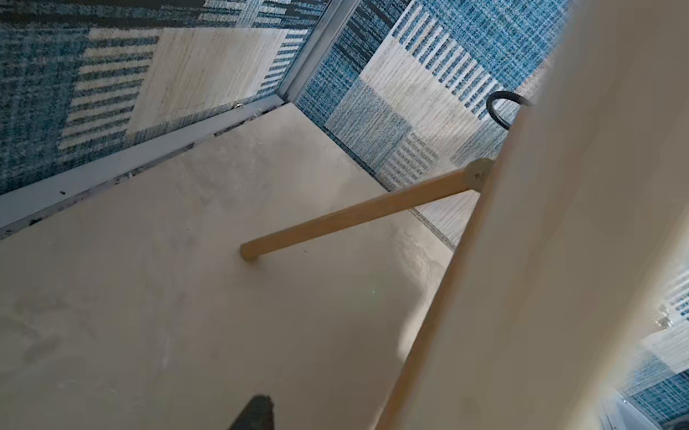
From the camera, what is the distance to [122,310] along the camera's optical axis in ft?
0.852

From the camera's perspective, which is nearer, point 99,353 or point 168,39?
point 99,353

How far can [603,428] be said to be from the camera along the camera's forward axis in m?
0.575

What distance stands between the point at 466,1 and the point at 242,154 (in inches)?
15.83

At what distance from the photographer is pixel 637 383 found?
719mm

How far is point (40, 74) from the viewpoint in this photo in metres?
0.247

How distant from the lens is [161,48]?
12.83 inches

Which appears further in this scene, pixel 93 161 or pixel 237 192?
pixel 237 192

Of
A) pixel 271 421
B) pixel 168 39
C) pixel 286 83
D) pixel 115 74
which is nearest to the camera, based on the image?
pixel 271 421

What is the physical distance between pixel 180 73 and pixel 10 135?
0.509ft

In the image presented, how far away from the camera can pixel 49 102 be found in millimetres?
267

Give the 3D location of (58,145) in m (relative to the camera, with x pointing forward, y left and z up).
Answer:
(0.302, 0.220, 0.051)

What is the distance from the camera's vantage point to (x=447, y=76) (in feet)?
1.979

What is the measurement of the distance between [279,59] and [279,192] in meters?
0.227

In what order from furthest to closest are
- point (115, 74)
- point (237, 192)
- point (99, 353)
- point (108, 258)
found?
point (237, 192)
point (115, 74)
point (108, 258)
point (99, 353)

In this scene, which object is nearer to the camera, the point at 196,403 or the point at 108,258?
the point at 196,403

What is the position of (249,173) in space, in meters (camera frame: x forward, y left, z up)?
(0.442, 0.109, 0.046)

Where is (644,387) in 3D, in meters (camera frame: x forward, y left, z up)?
(0.719, -0.610, -0.328)

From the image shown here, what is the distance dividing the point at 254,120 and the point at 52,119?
0.263 m

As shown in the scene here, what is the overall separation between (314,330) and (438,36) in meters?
0.473

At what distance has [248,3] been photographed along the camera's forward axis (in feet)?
1.312

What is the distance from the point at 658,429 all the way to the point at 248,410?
973 mm

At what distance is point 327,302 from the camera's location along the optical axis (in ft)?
1.247
